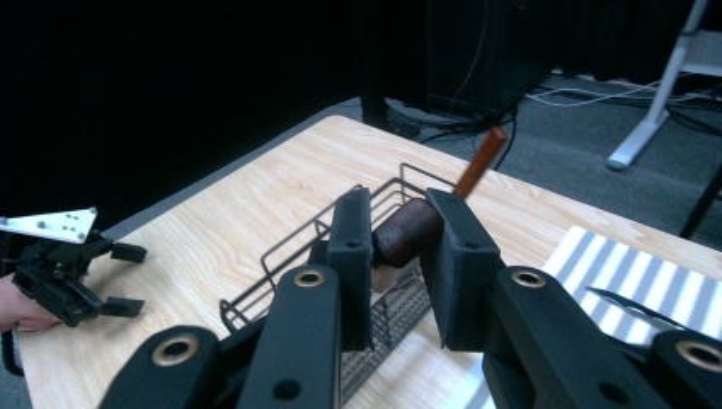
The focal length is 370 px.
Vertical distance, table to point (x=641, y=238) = 0 mm.
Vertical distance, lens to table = 355 mm.
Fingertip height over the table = 275 mm.
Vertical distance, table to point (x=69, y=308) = 64 mm.
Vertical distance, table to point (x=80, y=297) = 57 mm.
